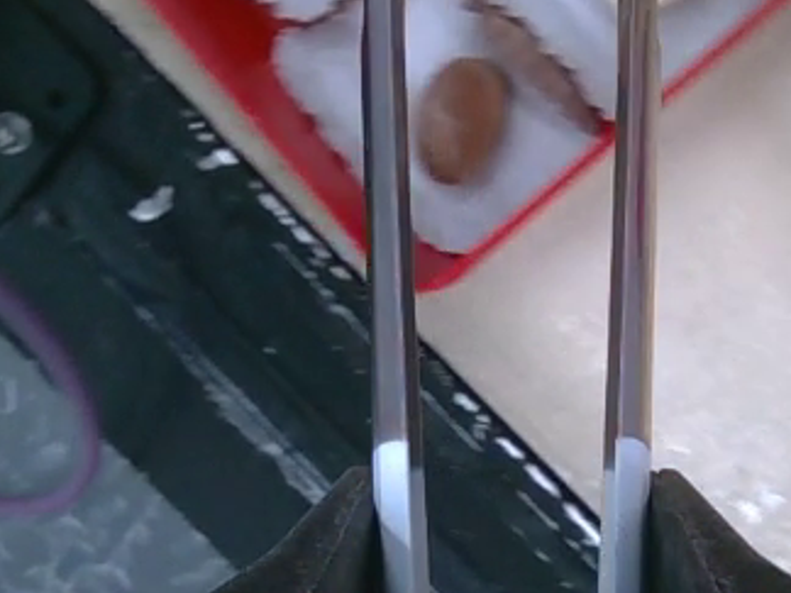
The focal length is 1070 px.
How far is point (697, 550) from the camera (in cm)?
10.8
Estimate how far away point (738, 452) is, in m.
0.334
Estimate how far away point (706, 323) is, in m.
0.323
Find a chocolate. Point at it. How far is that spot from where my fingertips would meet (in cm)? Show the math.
Where the fingertips would meet: at (516, 487), depth ≈ 15.0 cm
Chocolate: at (460, 115), depth ≈ 29.6 cm
Ahead = object depth - fingertip depth = 29.6 - 15.0 = 14.6 cm
Right of the fingertips ≈ -1.7 cm
Down from the fingertips ≈ -8.8 cm
Straight-line distance = sqrt(ahead^2 + right^2 + down^2) = sqrt(14.6^2 + (-1.7)^2 + (-8.8)^2) = 17.1 cm
